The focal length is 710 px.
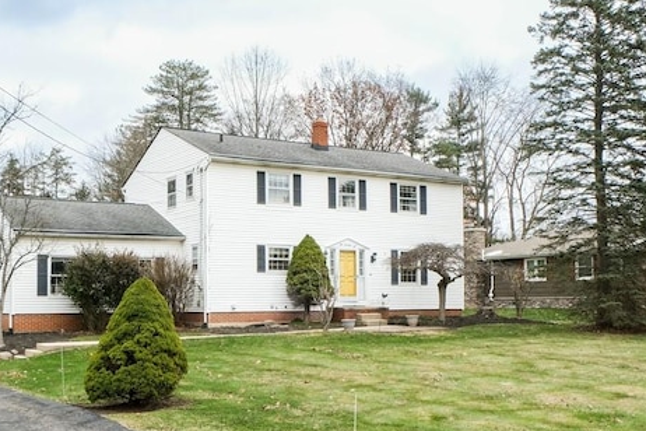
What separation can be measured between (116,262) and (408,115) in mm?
27568

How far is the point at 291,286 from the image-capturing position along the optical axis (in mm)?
23615

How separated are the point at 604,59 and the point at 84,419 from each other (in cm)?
1927

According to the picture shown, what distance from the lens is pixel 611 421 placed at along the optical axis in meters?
9.36

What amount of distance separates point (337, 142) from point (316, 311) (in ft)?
60.9

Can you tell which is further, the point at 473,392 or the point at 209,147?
the point at 209,147

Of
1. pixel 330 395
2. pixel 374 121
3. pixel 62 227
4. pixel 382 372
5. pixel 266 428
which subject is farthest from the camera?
pixel 374 121

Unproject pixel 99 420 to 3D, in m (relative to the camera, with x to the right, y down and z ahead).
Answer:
(-2.94, 2.70, 9.16)

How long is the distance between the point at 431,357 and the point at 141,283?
754 centimetres

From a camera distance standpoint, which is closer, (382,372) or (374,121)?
(382,372)

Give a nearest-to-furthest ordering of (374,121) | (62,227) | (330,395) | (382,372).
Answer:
(330,395) → (382,372) → (62,227) → (374,121)

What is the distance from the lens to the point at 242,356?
1555cm

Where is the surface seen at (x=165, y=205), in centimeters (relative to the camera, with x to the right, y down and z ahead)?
(-576, -39, 2581)

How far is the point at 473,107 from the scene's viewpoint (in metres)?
45.5

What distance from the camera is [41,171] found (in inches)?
1805

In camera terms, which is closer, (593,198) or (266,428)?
(266,428)

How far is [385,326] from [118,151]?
25.1m

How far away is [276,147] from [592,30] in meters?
11.2

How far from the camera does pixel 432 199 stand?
92.2 feet

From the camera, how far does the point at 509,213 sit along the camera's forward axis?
45094 millimetres

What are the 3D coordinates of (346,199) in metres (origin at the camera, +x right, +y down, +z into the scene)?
(0.82, -0.58, 25.95)

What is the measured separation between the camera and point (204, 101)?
44.1m

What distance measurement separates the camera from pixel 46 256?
21813mm
